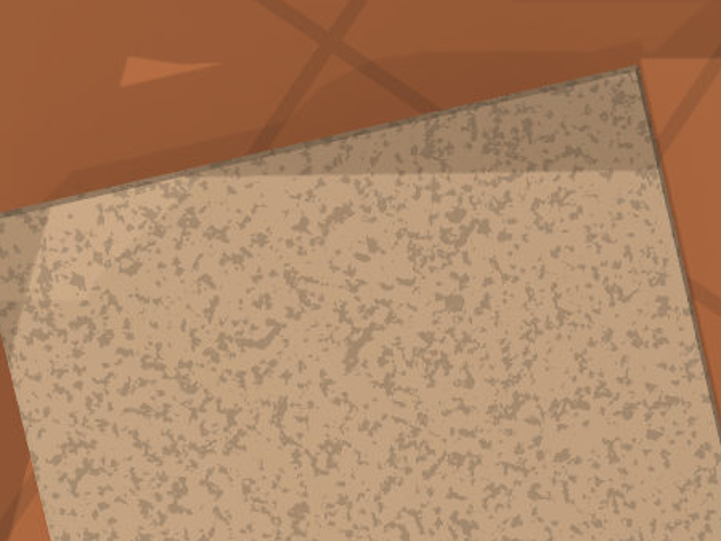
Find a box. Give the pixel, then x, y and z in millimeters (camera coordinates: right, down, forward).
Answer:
(381, 390), at (2, 14, 117)

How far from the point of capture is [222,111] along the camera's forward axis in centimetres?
13.6

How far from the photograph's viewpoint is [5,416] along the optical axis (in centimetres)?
13.5

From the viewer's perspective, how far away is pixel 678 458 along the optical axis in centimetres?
12.0

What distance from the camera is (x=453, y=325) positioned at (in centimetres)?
11.8
